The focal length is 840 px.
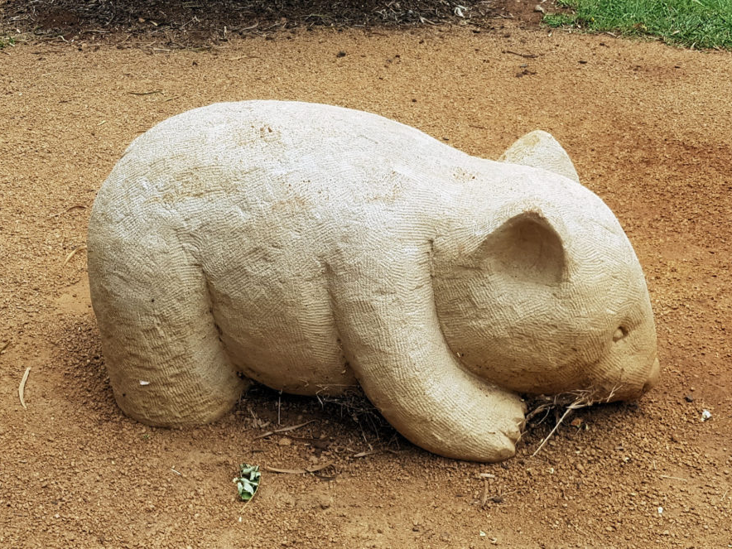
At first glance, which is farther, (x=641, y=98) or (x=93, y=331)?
(x=641, y=98)

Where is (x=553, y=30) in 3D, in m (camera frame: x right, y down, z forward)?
(1.98, -2.58, 8.85)

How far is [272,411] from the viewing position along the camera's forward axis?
399 cm

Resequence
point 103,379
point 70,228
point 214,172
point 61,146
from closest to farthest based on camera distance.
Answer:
1. point 214,172
2. point 103,379
3. point 70,228
4. point 61,146

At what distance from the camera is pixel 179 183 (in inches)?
137

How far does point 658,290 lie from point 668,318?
0.28 metres

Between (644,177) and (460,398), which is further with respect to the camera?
(644,177)

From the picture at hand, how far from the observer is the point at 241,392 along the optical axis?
399 centimetres

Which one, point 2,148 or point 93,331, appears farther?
point 2,148

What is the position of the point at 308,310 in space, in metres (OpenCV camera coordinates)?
(-0.24, 0.15, 3.42)

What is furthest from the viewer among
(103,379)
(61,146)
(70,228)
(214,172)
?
(61,146)

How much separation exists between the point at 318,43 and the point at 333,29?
1.47 ft

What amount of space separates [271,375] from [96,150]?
359 cm

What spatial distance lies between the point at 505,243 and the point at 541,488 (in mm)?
1102

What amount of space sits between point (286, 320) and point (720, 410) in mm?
2164

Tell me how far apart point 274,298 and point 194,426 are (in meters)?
0.87

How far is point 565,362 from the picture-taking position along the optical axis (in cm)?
352

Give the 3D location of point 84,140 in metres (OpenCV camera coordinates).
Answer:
(-2.27, -1.08, 6.72)

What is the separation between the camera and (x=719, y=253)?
17.2 ft

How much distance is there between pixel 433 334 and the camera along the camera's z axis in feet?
11.4

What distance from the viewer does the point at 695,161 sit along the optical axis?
6282 millimetres

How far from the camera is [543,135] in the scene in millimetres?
4105

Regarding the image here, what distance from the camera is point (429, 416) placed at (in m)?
3.50
